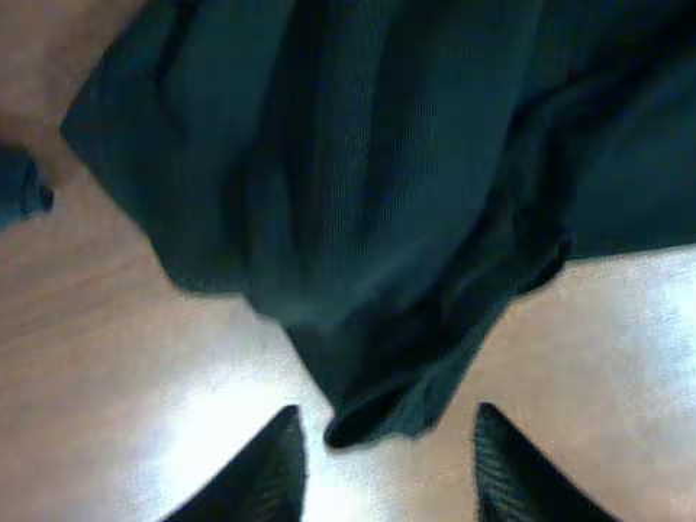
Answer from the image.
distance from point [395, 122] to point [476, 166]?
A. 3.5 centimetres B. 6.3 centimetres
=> A.
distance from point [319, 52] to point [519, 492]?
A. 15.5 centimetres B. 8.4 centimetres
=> A.
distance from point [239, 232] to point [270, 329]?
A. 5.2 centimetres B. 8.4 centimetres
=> B.
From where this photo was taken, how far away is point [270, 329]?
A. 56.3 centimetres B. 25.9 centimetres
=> B.
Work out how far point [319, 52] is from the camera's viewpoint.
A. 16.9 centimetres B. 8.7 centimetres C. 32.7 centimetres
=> A.
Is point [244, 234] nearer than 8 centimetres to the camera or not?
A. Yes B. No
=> B.
